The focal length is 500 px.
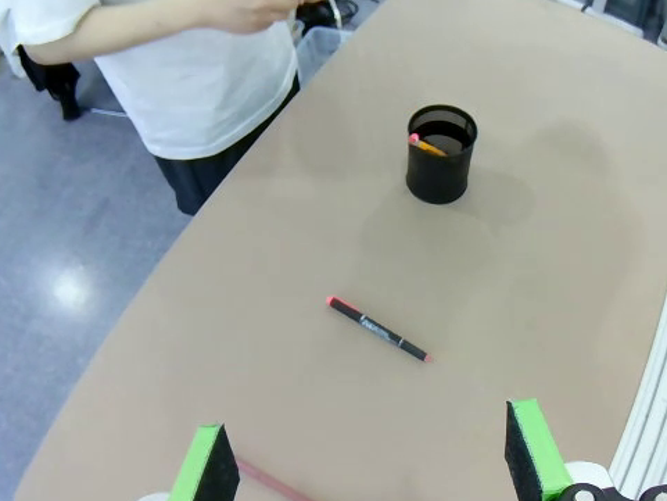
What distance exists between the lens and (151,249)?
179.7cm

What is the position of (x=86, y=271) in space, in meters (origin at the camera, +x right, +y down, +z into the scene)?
(-0.954, 0.068, 1.787)

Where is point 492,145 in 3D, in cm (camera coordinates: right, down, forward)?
(22.5, -15.2, 68.2)

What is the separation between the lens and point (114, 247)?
5.970ft

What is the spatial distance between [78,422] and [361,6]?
2.32m

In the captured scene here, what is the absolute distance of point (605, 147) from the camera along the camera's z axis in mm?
665

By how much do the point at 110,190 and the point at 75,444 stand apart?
5.328ft

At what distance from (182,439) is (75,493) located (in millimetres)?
164

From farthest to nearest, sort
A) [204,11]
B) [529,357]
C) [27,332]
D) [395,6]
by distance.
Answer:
1. [27,332]
2. [395,6]
3. [204,11]
4. [529,357]

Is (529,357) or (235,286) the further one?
(235,286)

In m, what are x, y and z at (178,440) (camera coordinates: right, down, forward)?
(-0.181, 0.215, 0.531)

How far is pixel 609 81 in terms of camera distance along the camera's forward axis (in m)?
0.73

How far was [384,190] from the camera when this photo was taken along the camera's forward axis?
66.2 cm

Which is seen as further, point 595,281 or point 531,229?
point 531,229

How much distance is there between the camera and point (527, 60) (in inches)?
30.01

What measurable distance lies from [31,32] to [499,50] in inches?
28.44

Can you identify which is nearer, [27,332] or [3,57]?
[27,332]

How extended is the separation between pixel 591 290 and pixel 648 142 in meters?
0.30

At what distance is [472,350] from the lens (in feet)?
1.79

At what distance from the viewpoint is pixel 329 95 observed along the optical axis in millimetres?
757

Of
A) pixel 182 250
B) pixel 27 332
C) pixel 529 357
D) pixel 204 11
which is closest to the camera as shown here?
pixel 529 357

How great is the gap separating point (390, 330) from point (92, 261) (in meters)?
1.60

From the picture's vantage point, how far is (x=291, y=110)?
748mm
